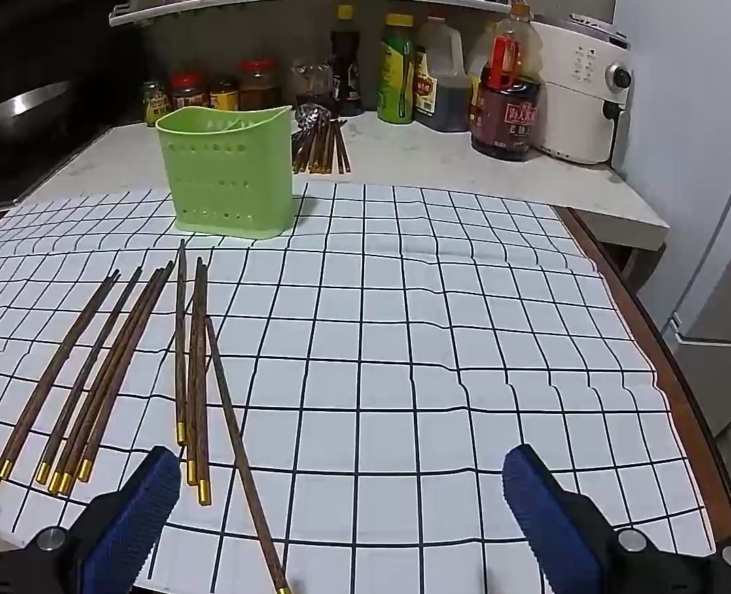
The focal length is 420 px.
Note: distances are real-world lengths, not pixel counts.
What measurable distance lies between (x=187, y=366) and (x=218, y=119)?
0.310 meters

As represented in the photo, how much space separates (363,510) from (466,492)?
0.066m

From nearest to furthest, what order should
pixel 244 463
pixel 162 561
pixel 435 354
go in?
pixel 162 561
pixel 244 463
pixel 435 354

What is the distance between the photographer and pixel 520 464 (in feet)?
0.321

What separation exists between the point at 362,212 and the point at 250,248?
15.0 centimetres

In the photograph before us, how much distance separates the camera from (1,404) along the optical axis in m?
0.253

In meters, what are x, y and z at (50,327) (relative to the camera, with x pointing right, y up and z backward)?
(-0.311, -0.023, -0.329)

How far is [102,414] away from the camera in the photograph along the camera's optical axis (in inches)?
10.30

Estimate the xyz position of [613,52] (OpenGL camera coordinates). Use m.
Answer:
(0.463, 0.464, -0.578)

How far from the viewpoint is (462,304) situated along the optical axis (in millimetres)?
383

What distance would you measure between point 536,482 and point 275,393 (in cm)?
23.4

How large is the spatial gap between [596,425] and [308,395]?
22.5cm

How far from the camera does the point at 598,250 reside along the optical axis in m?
0.494

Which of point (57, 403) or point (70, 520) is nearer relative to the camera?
point (70, 520)

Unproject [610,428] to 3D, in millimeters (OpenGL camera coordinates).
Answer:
(196, -99, -280)

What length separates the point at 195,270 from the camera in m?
0.403

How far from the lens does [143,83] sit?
773 millimetres

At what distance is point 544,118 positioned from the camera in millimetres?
718

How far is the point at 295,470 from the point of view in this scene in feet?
0.816

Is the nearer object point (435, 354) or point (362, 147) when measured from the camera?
point (435, 354)

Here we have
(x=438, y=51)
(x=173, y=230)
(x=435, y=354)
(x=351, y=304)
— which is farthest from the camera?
(x=438, y=51)

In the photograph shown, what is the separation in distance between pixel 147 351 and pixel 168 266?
4.60 inches

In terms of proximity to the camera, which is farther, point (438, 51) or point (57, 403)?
point (438, 51)
